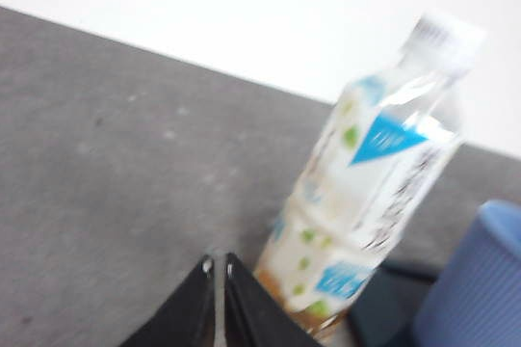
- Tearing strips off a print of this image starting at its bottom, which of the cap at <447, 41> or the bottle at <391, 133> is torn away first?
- the bottle
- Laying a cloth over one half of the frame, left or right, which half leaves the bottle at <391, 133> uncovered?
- left
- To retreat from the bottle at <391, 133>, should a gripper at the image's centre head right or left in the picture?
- left
